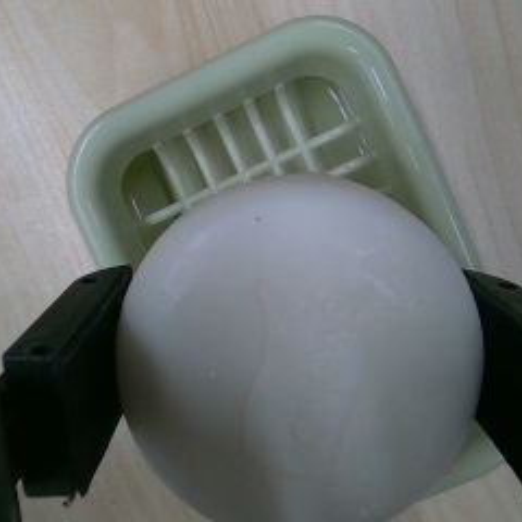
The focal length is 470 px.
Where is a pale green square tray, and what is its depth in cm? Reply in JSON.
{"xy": [103, 164], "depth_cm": 11.5}
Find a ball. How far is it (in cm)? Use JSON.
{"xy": [301, 349], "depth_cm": 7.3}
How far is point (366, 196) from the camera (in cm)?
7.9
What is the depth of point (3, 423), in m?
0.061
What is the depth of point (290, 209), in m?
0.076
